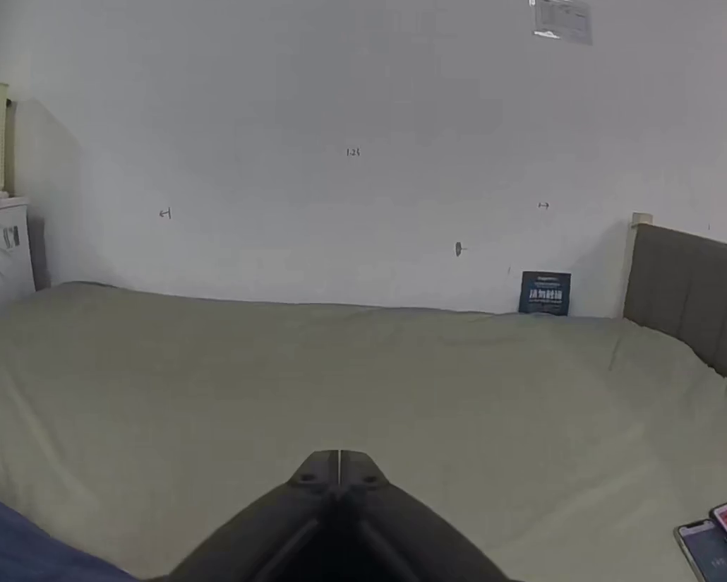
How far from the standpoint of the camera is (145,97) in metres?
1.152

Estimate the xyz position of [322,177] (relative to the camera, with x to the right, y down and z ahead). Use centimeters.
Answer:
(-12.4, -35.0, 120.2)

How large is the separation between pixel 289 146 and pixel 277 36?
0.373 m

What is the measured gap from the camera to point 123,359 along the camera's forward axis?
0.743 m

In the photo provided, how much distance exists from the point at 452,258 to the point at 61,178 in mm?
1499

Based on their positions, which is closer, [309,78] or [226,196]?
[309,78]

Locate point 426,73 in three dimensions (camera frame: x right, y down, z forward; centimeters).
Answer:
(19.9, -66.1, 110.4)

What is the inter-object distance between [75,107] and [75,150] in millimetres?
172

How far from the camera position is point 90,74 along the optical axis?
1128mm

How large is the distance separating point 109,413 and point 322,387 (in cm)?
38.1

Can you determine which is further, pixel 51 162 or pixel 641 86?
pixel 51 162

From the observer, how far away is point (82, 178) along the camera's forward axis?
48.66 inches

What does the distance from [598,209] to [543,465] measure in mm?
996

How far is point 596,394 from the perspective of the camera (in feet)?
2.224

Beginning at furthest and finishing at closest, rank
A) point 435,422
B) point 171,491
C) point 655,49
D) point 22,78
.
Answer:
point 22,78, point 655,49, point 435,422, point 171,491

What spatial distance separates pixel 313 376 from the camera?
2.483 ft

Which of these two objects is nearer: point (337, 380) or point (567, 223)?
point (337, 380)

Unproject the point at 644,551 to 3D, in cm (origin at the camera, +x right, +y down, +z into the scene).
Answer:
(33.6, 30.9, 33.4)

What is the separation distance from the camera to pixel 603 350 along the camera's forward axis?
2.841 ft

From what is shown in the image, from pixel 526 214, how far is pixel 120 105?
1.450 meters

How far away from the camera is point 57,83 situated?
1137mm

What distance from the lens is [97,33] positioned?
1083 mm

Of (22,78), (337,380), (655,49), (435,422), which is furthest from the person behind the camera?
(22,78)
